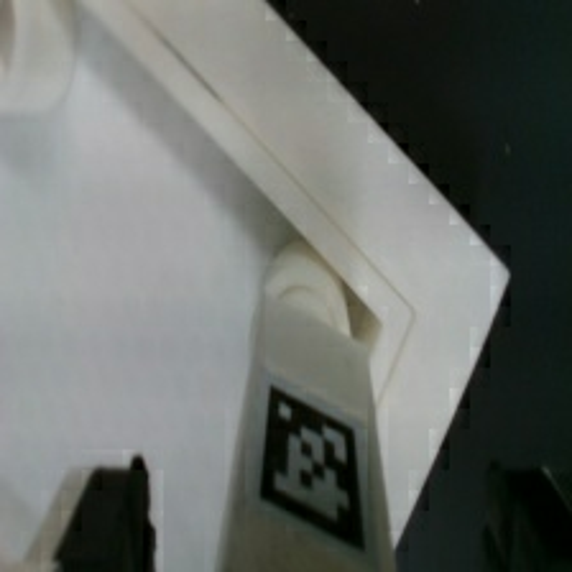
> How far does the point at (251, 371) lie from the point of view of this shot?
9.7 centimeters.
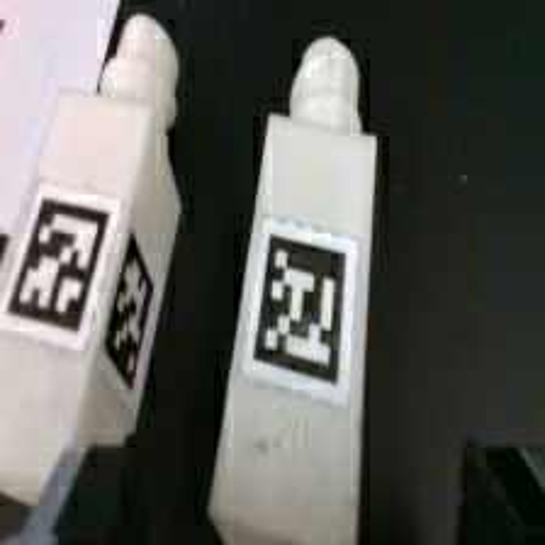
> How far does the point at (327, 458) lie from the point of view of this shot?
8.5 centimeters.
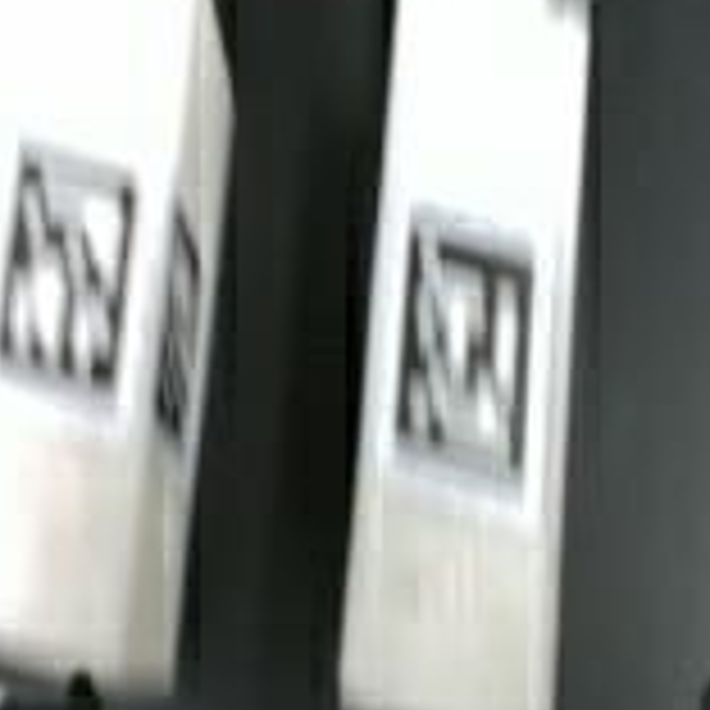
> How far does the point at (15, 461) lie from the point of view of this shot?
10.6 centimeters.
